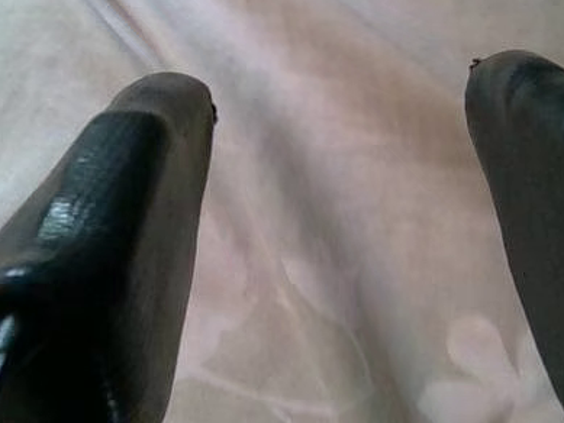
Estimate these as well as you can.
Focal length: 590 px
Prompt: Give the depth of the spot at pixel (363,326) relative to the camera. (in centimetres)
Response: 17.4 cm or so.

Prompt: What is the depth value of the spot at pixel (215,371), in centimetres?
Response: Depth: 18.0 cm.

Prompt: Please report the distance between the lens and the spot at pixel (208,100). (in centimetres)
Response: 10.4 cm, roughly.

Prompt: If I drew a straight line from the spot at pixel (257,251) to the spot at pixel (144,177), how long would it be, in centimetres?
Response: I'd say 12.5 cm.

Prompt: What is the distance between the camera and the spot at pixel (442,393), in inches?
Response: Around 6.4 in.

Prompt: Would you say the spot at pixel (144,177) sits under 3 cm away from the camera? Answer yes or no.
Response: no

